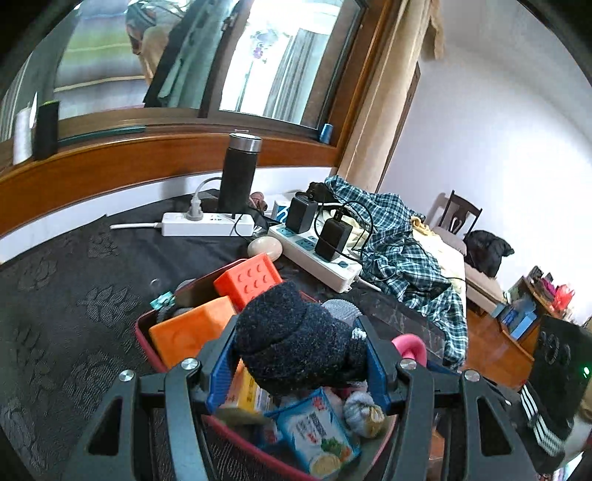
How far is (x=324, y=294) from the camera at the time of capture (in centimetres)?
37.5

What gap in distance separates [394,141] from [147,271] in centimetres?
254.6

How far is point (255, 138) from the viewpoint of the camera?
39.5 centimetres

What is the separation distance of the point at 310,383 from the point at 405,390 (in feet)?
0.126

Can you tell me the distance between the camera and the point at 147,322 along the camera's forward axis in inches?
7.01

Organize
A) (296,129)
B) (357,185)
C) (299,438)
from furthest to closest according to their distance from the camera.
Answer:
(357,185), (296,129), (299,438)

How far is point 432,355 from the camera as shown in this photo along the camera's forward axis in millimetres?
314

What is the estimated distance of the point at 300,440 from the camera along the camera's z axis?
13.7 cm

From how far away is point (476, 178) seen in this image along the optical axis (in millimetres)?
1765

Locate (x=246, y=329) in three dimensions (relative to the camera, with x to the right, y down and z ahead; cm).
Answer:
(-2.2, 2.9, 9.1)

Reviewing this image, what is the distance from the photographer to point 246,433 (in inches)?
6.48

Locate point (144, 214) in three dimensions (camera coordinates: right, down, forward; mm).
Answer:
(-341, -101, 410)

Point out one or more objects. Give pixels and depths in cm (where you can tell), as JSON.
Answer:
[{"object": "dark desk", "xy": [74, 296]}, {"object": "bundled navy fuzzy sock", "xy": [292, 337], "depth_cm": 8.3}, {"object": "red container", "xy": [143, 326], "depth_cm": 17.3}]

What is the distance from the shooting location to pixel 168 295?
20.5 centimetres

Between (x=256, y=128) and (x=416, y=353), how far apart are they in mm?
843

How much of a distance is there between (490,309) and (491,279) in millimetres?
318

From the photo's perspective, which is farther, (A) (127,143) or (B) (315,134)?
(B) (315,134)

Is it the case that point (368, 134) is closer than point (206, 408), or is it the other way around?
point (206, 408)
